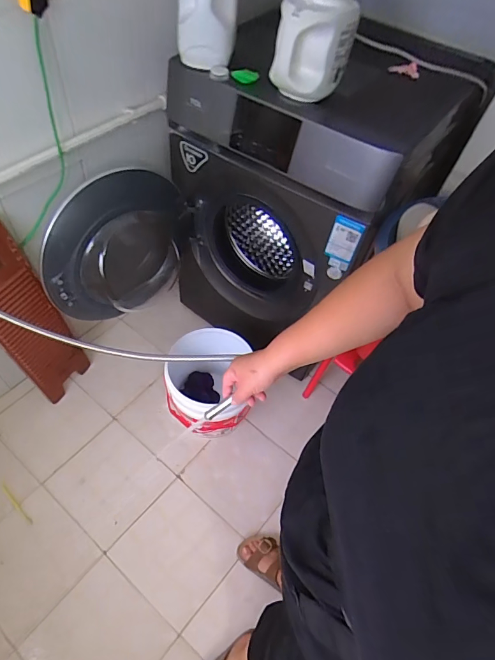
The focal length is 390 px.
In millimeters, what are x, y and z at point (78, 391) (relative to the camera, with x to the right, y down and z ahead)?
(-616, 228, 1362)

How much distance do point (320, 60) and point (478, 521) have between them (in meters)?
0.861

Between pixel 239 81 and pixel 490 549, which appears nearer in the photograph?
pixel 490 549

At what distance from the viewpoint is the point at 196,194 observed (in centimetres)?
126.4

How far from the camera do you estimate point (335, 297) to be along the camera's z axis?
503mm

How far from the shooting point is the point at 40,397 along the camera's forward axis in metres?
1.288

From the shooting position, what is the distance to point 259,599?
102.1 cm

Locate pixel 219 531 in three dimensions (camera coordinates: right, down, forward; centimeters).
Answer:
(-8.6, 61.3, 112.0)

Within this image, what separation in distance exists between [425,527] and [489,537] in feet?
0.097

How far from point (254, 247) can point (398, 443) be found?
133.5cm

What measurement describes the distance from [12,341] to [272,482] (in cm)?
89.3

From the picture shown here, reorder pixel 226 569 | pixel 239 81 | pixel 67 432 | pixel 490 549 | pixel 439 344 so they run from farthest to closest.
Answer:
pixel 67 432, pixel 226 569, pixel 239 81, pixel 439 344, pixel 490 549

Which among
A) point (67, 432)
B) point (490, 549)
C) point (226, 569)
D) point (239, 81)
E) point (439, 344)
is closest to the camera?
point (490, 549)

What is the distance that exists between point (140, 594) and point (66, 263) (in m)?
0.912

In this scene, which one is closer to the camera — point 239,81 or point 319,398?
point 239,81

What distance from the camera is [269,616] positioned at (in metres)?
0.674

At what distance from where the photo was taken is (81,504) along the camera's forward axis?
113.8 centimetres

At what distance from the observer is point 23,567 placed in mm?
1005

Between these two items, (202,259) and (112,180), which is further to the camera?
(202,259)

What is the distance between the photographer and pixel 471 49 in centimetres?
115.0

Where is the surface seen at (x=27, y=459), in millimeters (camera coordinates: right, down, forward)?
(-733, 434, 1214)

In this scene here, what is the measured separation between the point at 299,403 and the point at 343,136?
88.0cm

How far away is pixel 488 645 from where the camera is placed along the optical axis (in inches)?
6.60
